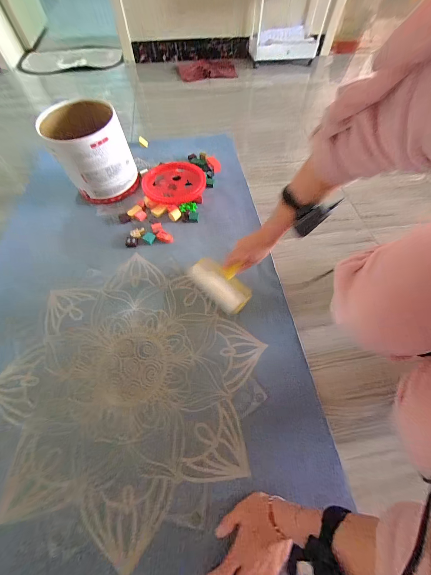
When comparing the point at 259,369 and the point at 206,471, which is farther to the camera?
the point at 259,369

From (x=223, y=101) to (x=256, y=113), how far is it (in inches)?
14.09

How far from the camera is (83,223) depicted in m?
0.713

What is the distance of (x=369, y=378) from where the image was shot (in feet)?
1.608

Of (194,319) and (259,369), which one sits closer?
(259,369)

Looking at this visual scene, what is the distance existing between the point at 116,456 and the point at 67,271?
1.571 feet

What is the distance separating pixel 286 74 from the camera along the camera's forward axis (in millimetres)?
1362

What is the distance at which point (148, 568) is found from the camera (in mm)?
348

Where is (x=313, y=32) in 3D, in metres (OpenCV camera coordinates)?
(0.640, -1.660, 1.409)

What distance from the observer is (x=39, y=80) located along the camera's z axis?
48.75 inches

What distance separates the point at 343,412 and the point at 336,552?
9.86 inches

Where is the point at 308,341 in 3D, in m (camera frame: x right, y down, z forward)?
(0.230, 0.133, 0.535)

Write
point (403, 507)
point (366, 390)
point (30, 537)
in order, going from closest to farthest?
point (403, 507)
point (30, 537)
point (366, 390)

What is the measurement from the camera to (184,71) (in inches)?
53.01

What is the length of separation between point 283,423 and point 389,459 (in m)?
0.202

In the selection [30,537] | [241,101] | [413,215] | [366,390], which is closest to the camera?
[30,537]

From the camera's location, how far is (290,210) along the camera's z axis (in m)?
0.443

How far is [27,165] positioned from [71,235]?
392 mm

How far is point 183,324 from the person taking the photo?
54.5 centimetres

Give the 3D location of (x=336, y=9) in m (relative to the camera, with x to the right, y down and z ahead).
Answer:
(0.691, -1.594, 1.240)

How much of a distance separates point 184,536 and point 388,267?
0.561 m

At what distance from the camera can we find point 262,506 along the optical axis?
0.372 meters

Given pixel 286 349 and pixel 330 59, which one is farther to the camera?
pixel 330 59
